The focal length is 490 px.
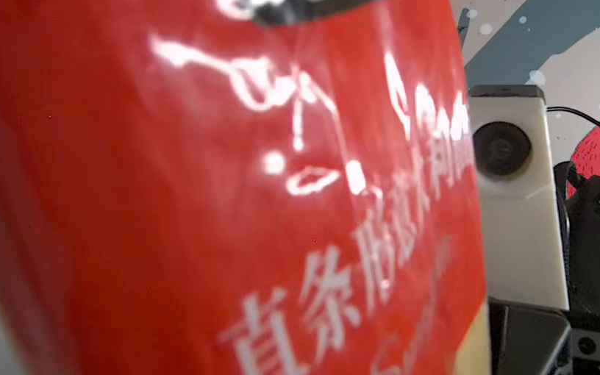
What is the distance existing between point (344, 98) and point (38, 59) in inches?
1.27

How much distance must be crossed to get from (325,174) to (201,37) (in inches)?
0.80

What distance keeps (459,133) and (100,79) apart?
63mm

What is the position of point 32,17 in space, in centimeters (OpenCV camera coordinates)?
(-2.2, -1.3, 4.0)

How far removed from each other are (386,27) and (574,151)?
30.28 inches

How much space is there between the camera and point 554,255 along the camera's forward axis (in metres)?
0.19

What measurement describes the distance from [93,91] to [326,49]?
26 millimetres

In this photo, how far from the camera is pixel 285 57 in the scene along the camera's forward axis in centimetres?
5.2

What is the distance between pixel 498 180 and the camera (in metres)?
0.18

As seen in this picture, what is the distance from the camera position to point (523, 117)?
6.83 inches

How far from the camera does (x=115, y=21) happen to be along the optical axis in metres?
0.04

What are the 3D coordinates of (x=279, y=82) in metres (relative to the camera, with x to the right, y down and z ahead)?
(-0.002, -0.011, 0.052)

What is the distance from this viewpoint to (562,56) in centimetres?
71.5

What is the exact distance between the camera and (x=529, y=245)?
18.9 cm

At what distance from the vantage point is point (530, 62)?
2.389 feet

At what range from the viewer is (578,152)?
2.363 feet

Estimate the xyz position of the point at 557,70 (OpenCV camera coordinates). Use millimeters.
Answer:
(390, -167, 719)
